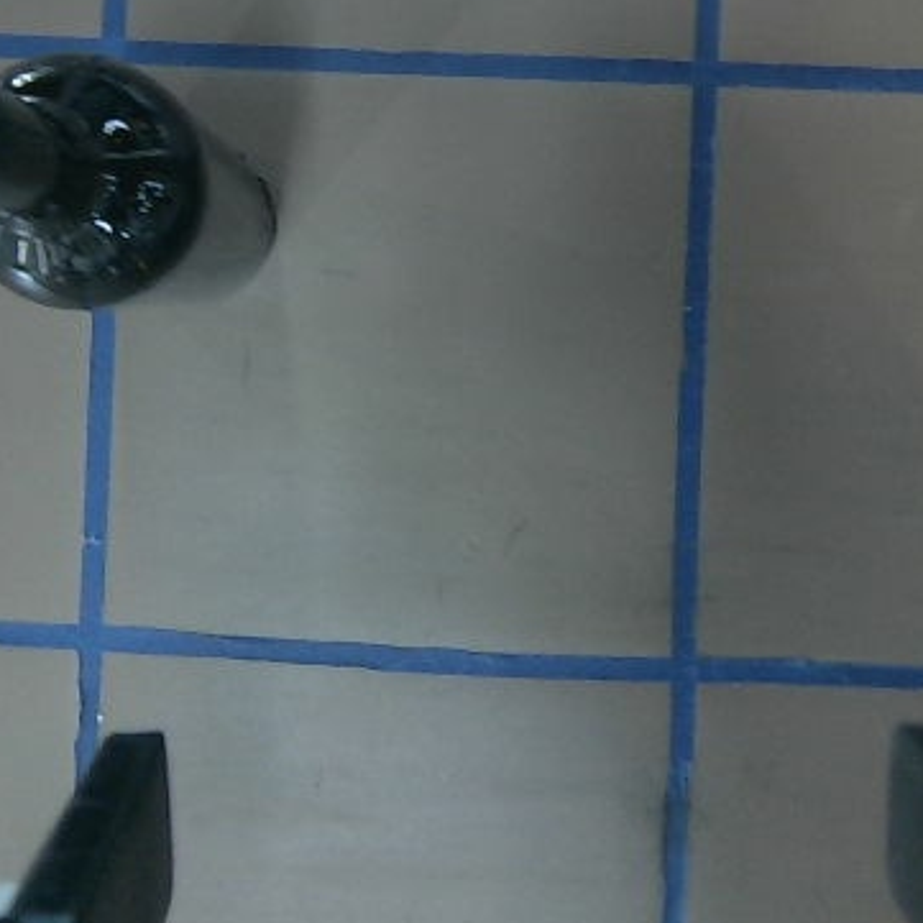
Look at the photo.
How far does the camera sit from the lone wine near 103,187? Approx. 311 millimetres.
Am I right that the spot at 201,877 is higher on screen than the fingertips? No.
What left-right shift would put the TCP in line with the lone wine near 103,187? 98 millimetres left.
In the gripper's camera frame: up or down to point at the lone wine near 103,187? Up.
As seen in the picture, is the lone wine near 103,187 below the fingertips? No.
